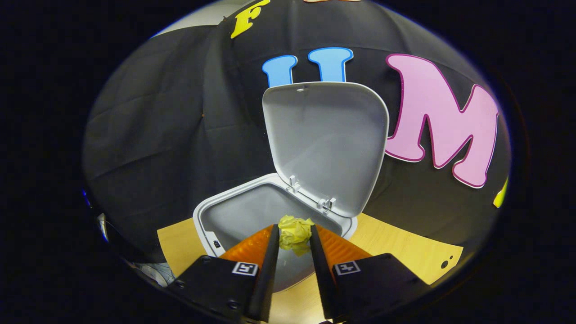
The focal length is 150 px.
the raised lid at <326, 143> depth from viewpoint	193 mm
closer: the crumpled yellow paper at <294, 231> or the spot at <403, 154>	the crumpled yellow paper at <294, 231>
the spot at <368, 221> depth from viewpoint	432 mm
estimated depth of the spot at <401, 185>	323 mm
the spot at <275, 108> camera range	238 mm
